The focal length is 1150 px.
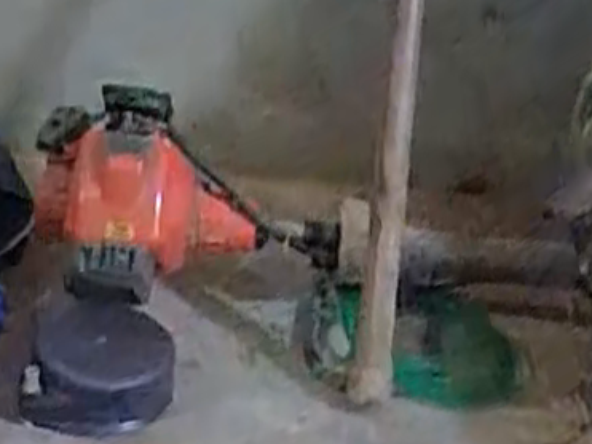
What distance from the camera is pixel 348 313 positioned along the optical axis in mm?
1416

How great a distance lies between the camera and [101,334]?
1.215 metres

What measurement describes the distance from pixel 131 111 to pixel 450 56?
0.516 metres

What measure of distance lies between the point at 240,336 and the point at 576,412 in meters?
0.391

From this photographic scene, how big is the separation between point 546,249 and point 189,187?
46.1 cm

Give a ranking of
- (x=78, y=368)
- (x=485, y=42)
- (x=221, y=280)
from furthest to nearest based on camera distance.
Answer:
(x=485, y=42)
(x=221, y=280)
(x=78, y=368)

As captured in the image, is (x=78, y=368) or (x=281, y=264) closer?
(x=78, y=368)

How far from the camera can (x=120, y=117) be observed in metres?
1.255

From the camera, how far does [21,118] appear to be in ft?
4.678

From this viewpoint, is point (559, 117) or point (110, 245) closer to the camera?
point (110, 245)

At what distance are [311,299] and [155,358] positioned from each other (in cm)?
25.4

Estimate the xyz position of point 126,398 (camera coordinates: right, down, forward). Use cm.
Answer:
(-18.3, 19.1, 124.1)

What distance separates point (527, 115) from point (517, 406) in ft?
1.649

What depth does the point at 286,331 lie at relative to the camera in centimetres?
139.3

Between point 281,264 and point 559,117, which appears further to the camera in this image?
point 559,117

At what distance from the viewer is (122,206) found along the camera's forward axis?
121.8 centimetres

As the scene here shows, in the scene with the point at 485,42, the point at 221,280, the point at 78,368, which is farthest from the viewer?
the point at 485,42

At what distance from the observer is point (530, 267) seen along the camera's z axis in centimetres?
143.2

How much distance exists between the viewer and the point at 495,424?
1280 mm

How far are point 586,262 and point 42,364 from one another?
0.667 metres

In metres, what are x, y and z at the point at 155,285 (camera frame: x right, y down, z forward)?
(-0.160, 0.072, 1.303)

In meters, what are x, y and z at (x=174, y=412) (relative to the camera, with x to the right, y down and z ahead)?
(-0.132, 0.208, 1.249)

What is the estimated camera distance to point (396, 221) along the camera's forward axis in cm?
128.7
